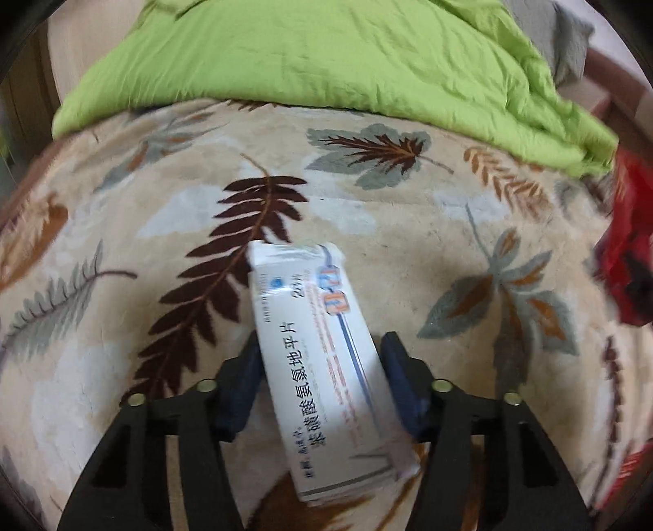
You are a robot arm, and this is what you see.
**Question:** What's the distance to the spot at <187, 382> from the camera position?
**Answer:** 0.100 m

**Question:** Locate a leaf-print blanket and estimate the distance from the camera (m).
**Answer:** <408, 228>, 0.174 m

